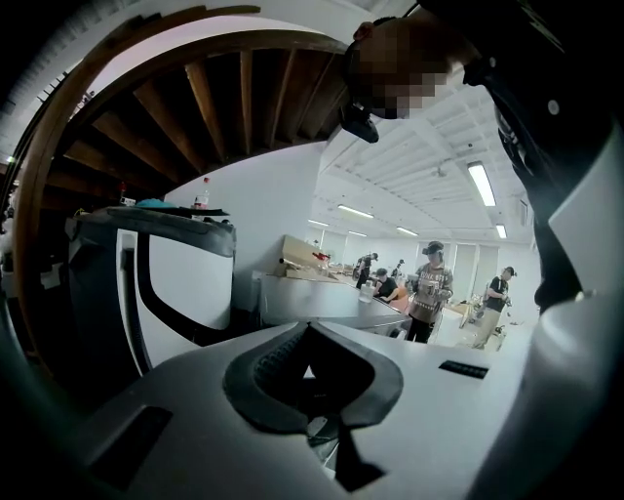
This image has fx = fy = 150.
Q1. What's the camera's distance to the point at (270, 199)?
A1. approx. 1.65 m

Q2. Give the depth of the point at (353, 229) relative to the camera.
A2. approx. 4.87 m

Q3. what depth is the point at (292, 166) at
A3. approx. 1.67 m

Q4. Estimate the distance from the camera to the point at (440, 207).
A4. approx. 2.73 m

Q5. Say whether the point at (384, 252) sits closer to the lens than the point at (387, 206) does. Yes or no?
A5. no

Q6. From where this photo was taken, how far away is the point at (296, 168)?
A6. approx. 1.70 m

